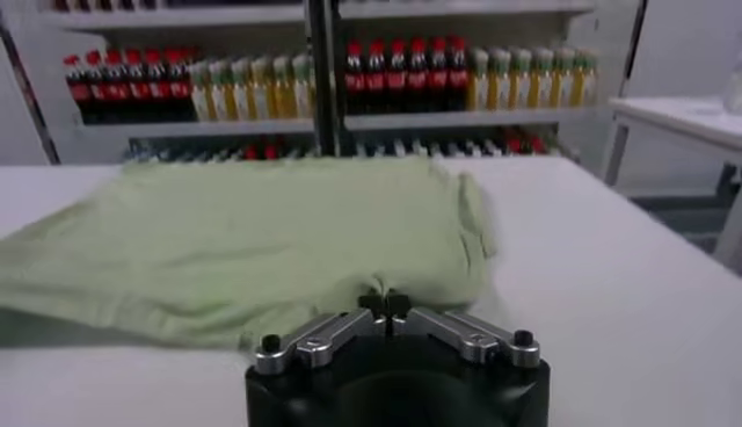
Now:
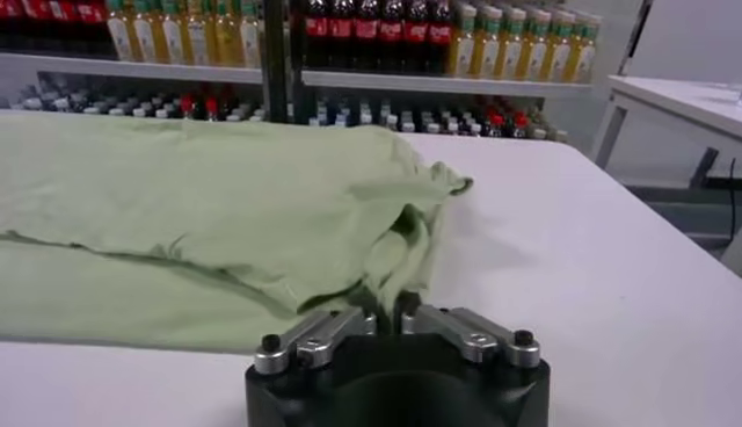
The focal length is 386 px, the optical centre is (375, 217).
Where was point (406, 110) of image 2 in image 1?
[434, 143]
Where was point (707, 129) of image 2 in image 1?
[692, 136]
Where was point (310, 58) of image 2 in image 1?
[350, 108]
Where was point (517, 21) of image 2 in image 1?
[524, 61]
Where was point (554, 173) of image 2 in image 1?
[550, 174]
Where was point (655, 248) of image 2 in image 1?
[615, 213]
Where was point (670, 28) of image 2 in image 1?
[672, 50]
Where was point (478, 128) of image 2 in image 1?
[499, 153]
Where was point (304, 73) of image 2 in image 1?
[346, 120]
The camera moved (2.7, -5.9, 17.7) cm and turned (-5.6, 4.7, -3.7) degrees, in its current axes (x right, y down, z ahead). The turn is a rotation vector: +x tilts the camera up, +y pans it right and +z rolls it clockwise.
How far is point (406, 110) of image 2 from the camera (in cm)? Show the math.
In image 1: (434, 143)
Lens distortion: small
Corrected for the turn = (434, 143) rotated by (5.6, -4.7, 3.7) degrees = (409, 107)
Parallax in x = 409 − 406 = 3 px, too small to triangulate
Estimated depth ≈ 137.3 cm
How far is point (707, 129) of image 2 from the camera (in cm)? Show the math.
In image 1: (692, 136)
Lens distortion: small
Corrected for the turn = (692, 136) rotated by (5.6, -4.7, 3.7) degrees = (654, 121)
Parallax in x = 654 − 707 = -53 px
Pixels from centre = 654 − 375 = 279 px
Depth = (focal length × move right − pixels from centre × move ahead) ÷ parallax = (386 × 2.7 − 279 × 17.7) ÷ (-53) = (1042.2 − 4938.3) ÷ (-53) = -3896.1 ÷ (-53) = 73.5 cm
